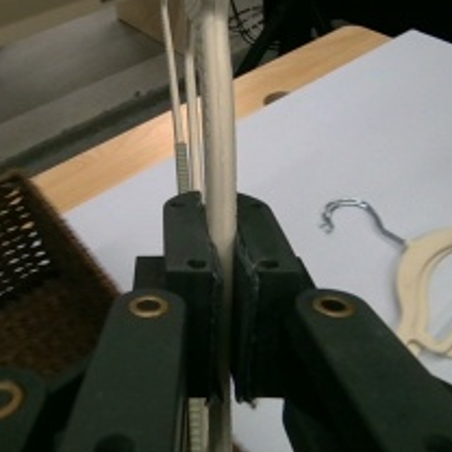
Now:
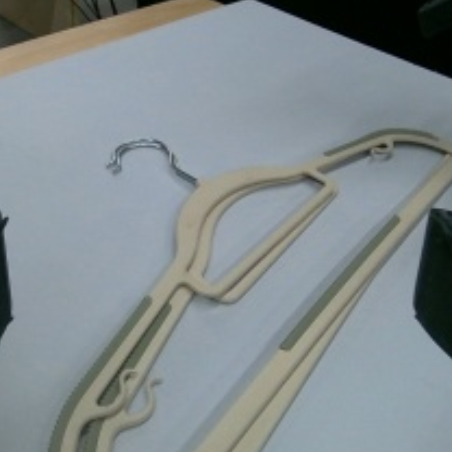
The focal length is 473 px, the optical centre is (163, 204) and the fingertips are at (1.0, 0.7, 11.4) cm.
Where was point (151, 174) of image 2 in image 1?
[359, 233]
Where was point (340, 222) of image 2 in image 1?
out of view
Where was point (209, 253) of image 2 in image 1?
[427, 311]
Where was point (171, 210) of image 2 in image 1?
[385, 268]
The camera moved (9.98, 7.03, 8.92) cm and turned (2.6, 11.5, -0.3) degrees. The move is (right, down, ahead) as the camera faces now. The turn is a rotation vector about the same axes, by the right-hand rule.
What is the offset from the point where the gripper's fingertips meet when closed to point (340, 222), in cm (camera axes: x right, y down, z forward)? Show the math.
Match in image 1: out of view, so can't triangulate
Depth by eye: about 34.0 cm
Right of the camera = (x - centre x) * depth / focal length = (340 - 163) * 34.0 / 473 = 12.7 cm
Down from the camera = (y - centre y) * depth / focal length = (222 - 204) * 34.0 / 473 = 1.3 cm
From the fingertips = (right, down, depth) - fingertips = (12.7, 1.3, 34.0) - (1.0, 0.7, 11.4) = (11.7, 0.6, 22.6) cm
If I closed now, would that point be between the fingertips? no
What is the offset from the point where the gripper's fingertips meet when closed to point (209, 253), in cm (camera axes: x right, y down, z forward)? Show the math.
Match in image 1: (427, 311)
Lens distortion: small
With the camera's turn undone = (427, 311) rotated by (-2.6, -11.5, 0.3) degrees = (315, 325)
Shift in x = 315 - 209 = 106 px
Pixels from centre = 315 - 163 = 152 px
Depth = (focal length * move right - pixels from centre * move ahead) / shift = (473 * 9.98 - 152 * 8.92) / 106 = (4720.54 - 1355.84) / 106 = 3364.7 / 106 = 31.7 cm
Right of the camera = (x - centre x) * depth / focal length = (209 - 163) * 31.7 / 473 = 3.1 cm
Down from the camera = (y - centre y) * depth / focal length = (253 - 204) * 31.7 / 473 = 3.3 cm
From the fingertips = (right, down, depth) - fingertips = (3.1, 3.3, 31.7) - (1.0, 0.7, 11.4) = (2.1, 2.6, 20.3) cm
If I closed now, would that point be between the fingertips? no
